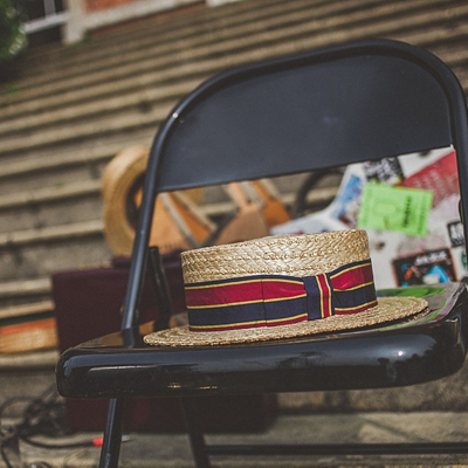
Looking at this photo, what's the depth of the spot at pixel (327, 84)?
roughly 45.4 inches
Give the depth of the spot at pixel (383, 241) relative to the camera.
roughly 63.7 inches
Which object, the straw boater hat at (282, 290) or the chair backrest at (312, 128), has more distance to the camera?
the chair backrest
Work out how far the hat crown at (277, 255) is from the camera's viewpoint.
roughly 36.3 inches
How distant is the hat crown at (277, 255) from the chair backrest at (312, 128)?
roughly 11.8 inches
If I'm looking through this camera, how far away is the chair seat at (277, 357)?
roughly 32.5 inches
